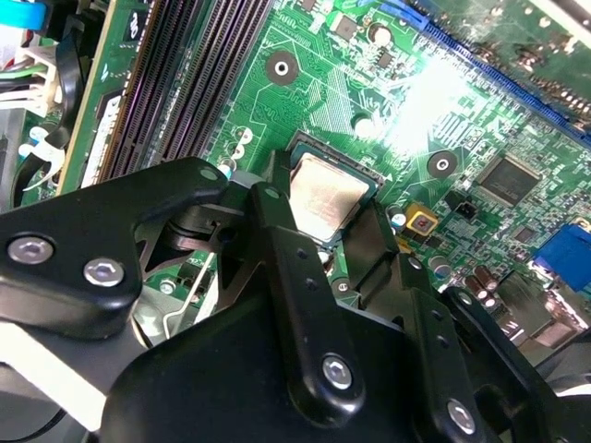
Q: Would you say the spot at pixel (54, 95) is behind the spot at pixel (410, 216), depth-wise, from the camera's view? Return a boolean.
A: False
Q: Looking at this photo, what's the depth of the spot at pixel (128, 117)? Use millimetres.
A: About 137mm from the camera.
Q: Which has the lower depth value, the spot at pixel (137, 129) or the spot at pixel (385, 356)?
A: The spot at pixel (385, 356) is closer.
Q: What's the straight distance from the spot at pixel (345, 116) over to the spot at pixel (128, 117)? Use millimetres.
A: Just about 83mm.
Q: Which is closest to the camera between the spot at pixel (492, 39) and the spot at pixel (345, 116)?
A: It looks like the spot at pixel (492, 39) is nearer.
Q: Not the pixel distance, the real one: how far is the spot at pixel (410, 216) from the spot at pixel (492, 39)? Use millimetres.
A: Roughly 79mm.
